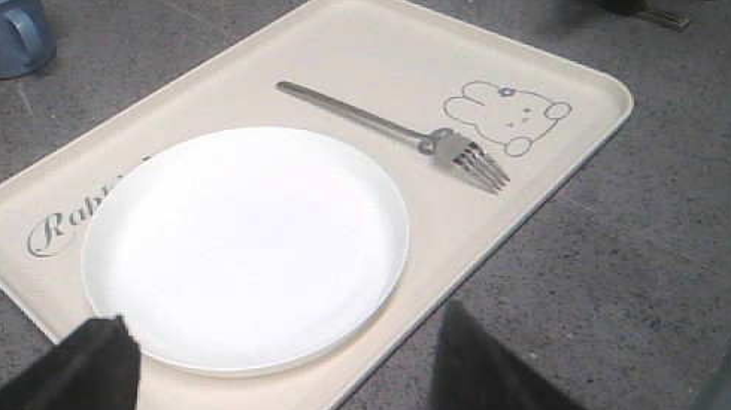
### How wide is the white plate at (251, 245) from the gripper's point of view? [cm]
My estimate is 18.4cm.

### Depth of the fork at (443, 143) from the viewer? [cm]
Estimated at 47.0cm.

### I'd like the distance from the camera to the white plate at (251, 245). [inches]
Its depth is about 16.8in.

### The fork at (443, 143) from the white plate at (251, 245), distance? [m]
Approximately 0.144m.

